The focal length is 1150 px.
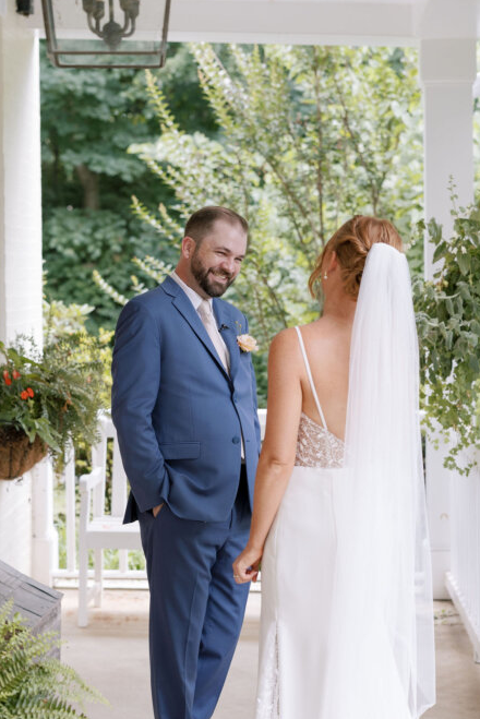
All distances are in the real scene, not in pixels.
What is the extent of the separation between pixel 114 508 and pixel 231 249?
312cm

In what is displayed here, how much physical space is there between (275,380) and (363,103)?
7.40m

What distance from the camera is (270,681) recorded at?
113 inches

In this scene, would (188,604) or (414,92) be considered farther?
(414,92)

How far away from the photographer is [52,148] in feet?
42.4

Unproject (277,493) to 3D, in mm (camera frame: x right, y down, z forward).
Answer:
(94, 335, 2859)

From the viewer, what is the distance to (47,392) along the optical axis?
5.11 metres

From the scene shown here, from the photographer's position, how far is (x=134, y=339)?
134 inches

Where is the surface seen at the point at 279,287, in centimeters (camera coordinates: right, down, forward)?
(35, -64, 1011)

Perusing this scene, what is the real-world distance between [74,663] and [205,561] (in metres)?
2.01

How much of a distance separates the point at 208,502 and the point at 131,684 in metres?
1.76

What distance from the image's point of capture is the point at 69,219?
12773 millimetres

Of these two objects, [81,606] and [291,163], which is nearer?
[81,606]

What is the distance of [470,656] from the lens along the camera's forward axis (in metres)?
5.08

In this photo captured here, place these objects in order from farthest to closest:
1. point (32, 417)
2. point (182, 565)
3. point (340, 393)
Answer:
point (32, 417) > point (182, 565) > point (340, 393)

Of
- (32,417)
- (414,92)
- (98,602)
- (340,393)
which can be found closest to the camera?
(340,393)

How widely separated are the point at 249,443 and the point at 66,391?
1801 millimetres

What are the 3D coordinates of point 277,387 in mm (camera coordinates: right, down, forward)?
(93, 70, 2842)

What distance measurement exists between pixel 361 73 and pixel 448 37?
413 cm

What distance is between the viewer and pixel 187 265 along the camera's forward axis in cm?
356

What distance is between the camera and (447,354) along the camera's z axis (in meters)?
4.06

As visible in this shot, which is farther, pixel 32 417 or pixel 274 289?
pixel 274 289

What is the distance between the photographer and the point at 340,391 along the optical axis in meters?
2.86
